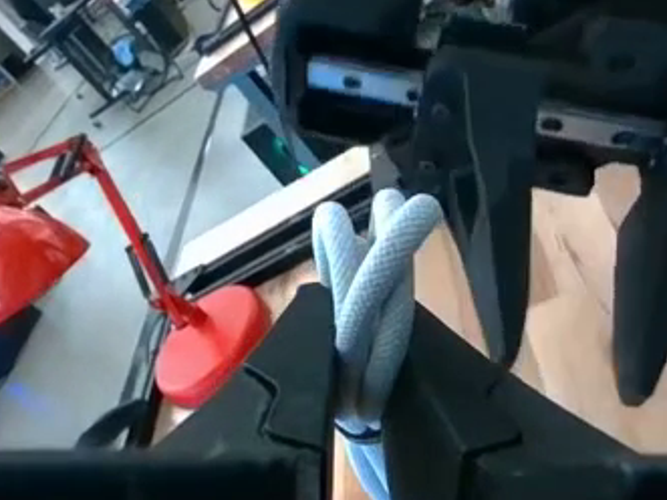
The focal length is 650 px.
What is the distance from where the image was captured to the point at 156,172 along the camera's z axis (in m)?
4.379

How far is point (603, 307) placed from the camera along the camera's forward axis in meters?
0.485

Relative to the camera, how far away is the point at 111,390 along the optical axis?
2808mm

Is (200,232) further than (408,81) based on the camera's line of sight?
Yes

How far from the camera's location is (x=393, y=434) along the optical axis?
82 millimetres

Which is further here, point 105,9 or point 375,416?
point 105,9

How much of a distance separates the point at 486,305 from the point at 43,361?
3.727 m

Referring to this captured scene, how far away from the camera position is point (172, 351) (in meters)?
0.754

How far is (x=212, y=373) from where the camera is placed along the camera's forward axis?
0.682 metres

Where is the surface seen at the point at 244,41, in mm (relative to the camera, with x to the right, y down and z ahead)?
(-250, -587, 1797)

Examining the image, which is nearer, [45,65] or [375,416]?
[375,416]

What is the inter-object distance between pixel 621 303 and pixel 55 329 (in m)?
3.922

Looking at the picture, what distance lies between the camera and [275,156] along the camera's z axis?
2275mm

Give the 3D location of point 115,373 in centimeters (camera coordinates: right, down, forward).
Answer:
(-97.5, 55.2, 289.8)

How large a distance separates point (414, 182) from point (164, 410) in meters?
0.594

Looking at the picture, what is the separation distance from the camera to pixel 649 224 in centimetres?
17.9
